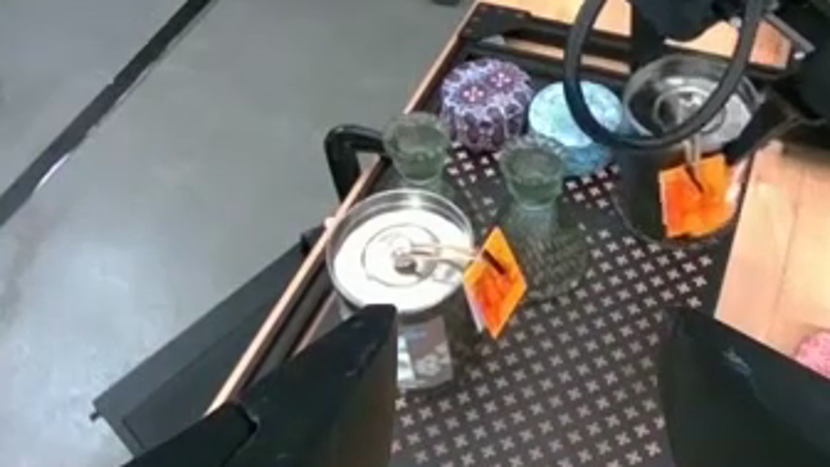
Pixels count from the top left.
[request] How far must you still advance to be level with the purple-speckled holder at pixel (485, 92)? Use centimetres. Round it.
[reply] approx. 44 cm
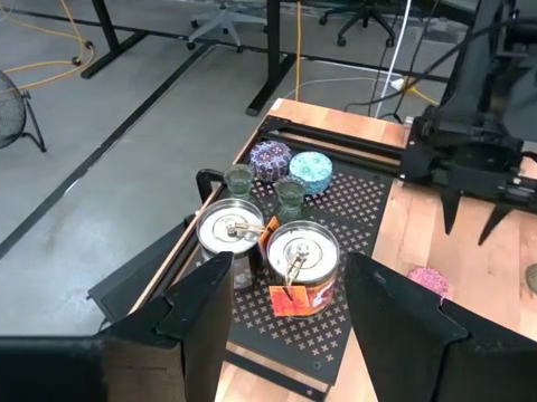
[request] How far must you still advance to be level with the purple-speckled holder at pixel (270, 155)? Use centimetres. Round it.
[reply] approx. 44 cm
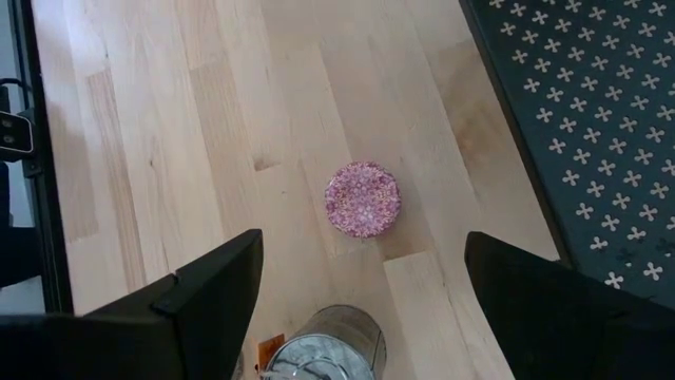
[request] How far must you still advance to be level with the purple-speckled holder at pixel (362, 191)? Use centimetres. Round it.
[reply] approx. 16 cm
